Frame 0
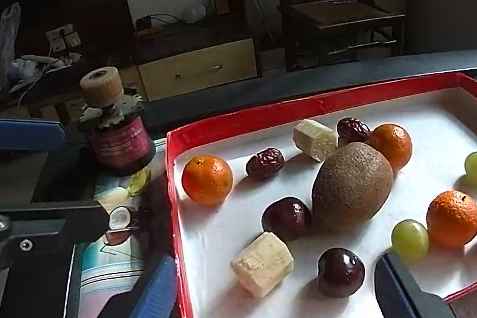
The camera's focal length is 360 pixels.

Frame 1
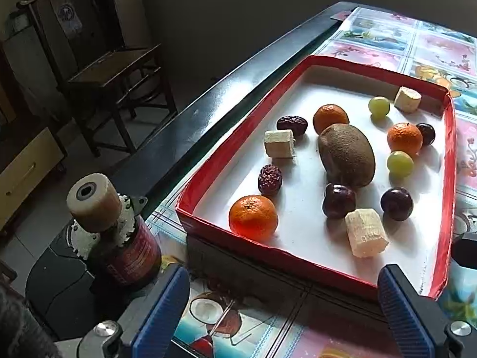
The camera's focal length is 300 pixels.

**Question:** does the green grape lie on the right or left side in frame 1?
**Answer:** right

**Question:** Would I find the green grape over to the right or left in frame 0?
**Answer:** right

